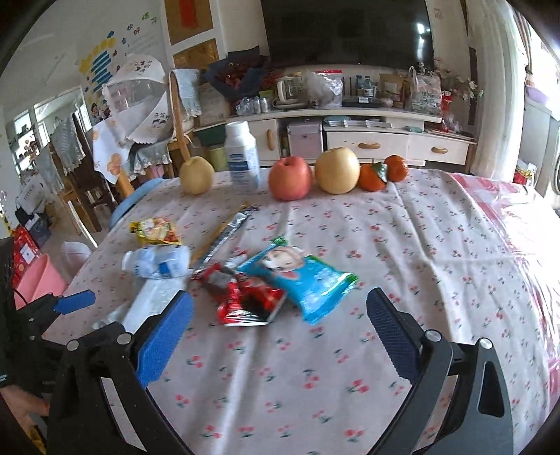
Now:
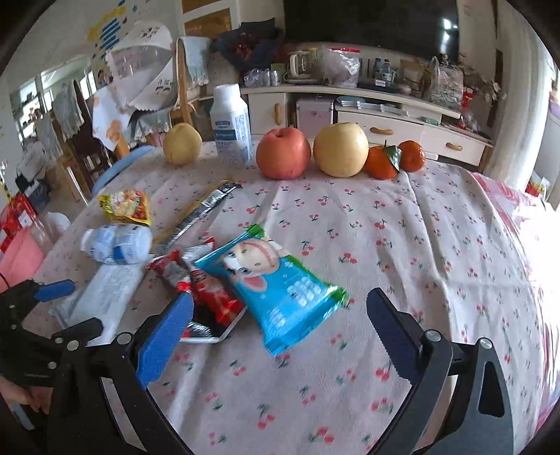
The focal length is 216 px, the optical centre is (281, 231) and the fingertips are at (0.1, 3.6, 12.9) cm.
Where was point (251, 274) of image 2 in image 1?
[285, 270]
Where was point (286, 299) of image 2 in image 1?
[315, 283]
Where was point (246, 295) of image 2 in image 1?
[285, 284]
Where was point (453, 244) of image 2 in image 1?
[437, 234]
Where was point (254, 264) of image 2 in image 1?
[285, 263]
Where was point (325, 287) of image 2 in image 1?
[341, 274]
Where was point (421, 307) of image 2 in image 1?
[415, 282]
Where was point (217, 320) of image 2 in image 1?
[264, 306]
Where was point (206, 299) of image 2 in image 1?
[252, 293]
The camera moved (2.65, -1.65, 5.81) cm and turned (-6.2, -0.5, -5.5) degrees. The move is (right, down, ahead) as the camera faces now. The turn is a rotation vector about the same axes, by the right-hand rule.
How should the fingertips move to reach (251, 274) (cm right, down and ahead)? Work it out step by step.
Match in image 1: (285, 270)
Lens distortion: small
With the camera's turn undone = (285, 270) rotated by (6.2, 0.5, 5.5) degrees = (284, 247)
Parallax in x = 284 − 251 = 33 px
Pixels from centre = 284 − 281 = 3 px
Depth = (focal length × move right − pixels from centre × move ahead) / parallax = (216 × 2.65 − 3 × 5.81) / 33 = (572.4 − 17.43) / 33 = 554.97 / 33 = 16.8 cm
Right of the camera = (x − centre x) × depth / focal length = (251 − 281) × 16.8 / 216 = -2.3 cm
Down from the camera = (y − centre y) × depth / focal length = (274 − 231) × 16.8 / 216 = 3.3 cm
From the fingertips = (right, down, depth) − fingertips = (-2.3, 3.3, 16.8) − (0.1, 3.6, 12.9) = (-2.4, -0.3, 3.9) cm
If I closed now, would that point be between the fingertips? no
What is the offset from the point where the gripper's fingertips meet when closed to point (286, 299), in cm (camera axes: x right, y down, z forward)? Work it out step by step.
Match in image 1: (315, 283)
Lens distortion: small
With the camera's turn undone = (315, 283) rotated by (6.2, 0.5, 5.5) degrees = (312, 262)
Parallax in y = 262 − 299 = -37 px
Pixels from centre = 262 − 231 = 31 px
Depth = (focal length × move down − pixels from centre × move ahead) / parallax = (216 × (-1.65) − 31 × 5.81) / (-37) = (-356.4 − 180.11) / (-37) = -536.51 / (-37) = 14.5 cm
Right of the camera = (x − centre x) × depth / focal length = (286 − 281) × 14.5 / 216 = 0.3 cm
Down from the camera = (y − centre y) × depth / focal length = (299 − 231) × 14.5 / 216 = 4.6 cm
From the fingertips = (right, down, depth) − fingertips = (0.3, 4.6, 14.5) − (0.1, 3.6, 12.9) = (0.2, 1.0, 1.6) cm
If I closed now, would that point be between the fingertips? maybe
